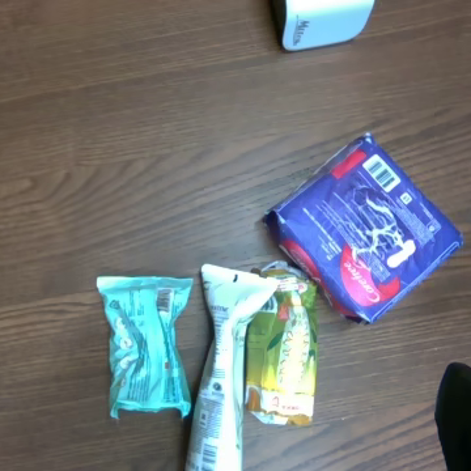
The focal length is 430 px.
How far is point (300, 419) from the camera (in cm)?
36.0
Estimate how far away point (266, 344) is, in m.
0.370
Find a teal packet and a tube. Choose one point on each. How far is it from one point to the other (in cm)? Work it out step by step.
Teal packet: pixel (145, 347), depth: about 37.5 cm
Tube: pixel (224, 366), depth: about 34.6 cm
Offset across the image: about 6.8 cm
Depth offset = 37.5 - 34.6 = 2.9 cm
Straight-line distance = sqrt(offset across the image^2 + depth offset^2) = sqrt(6.8^2 + 2.9^2) = 7.4 cm
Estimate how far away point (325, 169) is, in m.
0.388
